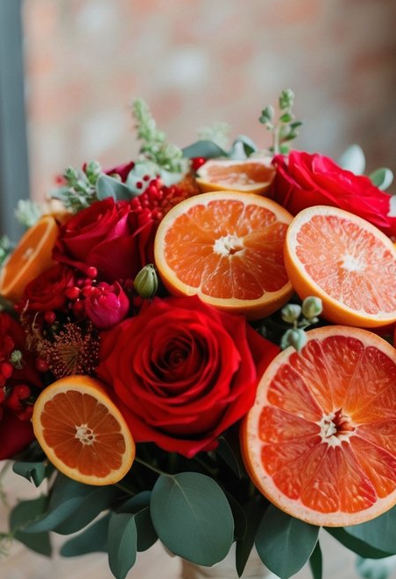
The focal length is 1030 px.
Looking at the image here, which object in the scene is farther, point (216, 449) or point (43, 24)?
point (43, 24)

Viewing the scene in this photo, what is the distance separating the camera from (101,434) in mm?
673

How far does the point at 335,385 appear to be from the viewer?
673 millimetres

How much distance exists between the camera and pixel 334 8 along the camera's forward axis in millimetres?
2263

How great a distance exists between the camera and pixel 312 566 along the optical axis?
737mm

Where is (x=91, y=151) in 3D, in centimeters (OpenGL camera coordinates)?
(-20, 26, -196)

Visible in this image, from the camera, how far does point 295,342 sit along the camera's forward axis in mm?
640

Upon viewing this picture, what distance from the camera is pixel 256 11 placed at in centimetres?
212

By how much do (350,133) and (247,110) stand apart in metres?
0.34

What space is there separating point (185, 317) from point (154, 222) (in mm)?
101

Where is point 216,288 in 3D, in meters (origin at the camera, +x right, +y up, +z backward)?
(0.01, 0.00, -0.70)

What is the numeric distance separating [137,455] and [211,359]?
114 mm

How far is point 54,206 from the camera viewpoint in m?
0.86

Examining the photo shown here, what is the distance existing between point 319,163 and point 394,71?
1.82 m

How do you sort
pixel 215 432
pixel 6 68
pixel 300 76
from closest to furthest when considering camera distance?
pixel 215 432, pixel 6 68, pixel 300 76

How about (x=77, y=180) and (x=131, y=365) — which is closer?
(x=131, y=365)

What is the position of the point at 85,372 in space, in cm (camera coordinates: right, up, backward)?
(-8, -6, -69)

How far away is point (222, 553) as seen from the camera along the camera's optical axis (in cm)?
66

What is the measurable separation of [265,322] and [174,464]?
12 centimetres

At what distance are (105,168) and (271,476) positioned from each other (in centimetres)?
144

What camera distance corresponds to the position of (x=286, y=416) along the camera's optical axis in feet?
2.17

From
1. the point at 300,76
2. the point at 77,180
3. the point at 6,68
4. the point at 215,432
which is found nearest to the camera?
the point at 215,432

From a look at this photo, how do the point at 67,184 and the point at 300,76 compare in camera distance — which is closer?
the point at 67,184
